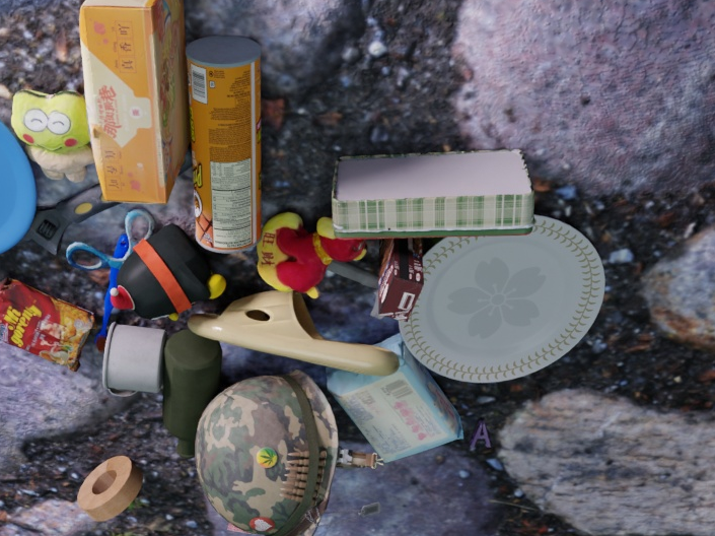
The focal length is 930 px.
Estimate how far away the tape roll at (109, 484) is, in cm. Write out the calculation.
Endpoints: (133, 462), (84, 511)
True span ≈ 9.7 cm
Span in pixels = √((133 - 84)² + (511 - 462)²) = 69 px
Depth = focal length × true span / span in pixels = 930 × 9.7 / 69 = 130.7 cm
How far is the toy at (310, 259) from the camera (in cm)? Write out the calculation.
Endpoints: (257, 252), (366, 252)
True span ≈ 12.1 cm
Span in pixels = 366 - 257 = 109 px
Depth = focal length × true span / span in pixels = 930 × 12.1 / 109 = 103.2 cm
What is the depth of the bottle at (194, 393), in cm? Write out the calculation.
Endpoints: (189, 329), (189, 457)
True span ≈ 16.5 cm
Span in pixels = 457 - 329 = 128 px
Depth = focal length × true span / span in pixels = 930 × 16.5 / 128 = 119.9 cm
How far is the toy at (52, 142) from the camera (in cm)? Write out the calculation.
Endpoints: (55, 93), (55, 179)
True span ≈ 9.3 cm
Span in pixels = 179 - 93 = 86 px
Depth = focal length × true span / span in pixels = 930 × 9.3 / 86 = 100.6 cm
